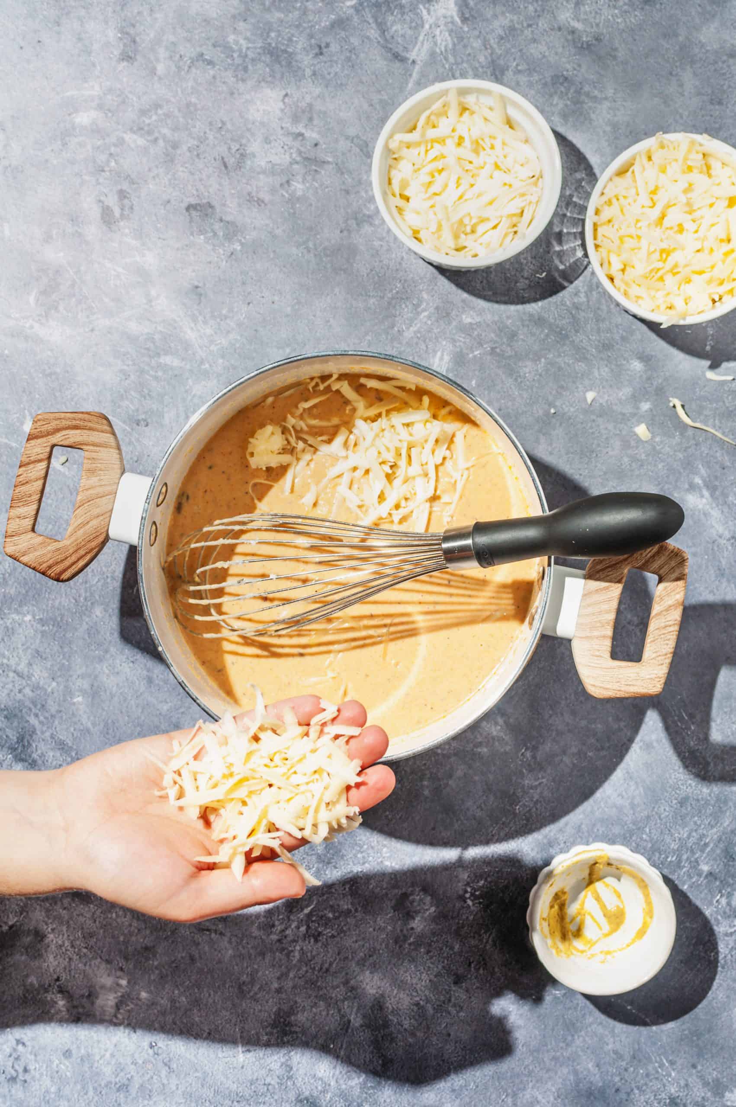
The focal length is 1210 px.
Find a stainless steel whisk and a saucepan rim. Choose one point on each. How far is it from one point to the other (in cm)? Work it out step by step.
Stainless steel whisk: at (379, 559), depth ≈ 66.0 cm
Saucepan rim: at (422, 370), depth ≈ 63.3 cm
Offset in the image plane ≈ 10.2 cm
Depth offset = 66.0 − 63.3 = 2.7 cm
Distance = √(offset in the image plane² + depth offset²) = √(10.2² + 2.7²) = 10.6 cm
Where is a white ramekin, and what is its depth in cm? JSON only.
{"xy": [520, 119], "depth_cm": 68.9}
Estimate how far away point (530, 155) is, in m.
0.691
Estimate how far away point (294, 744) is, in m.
0.608
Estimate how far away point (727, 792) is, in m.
0.713
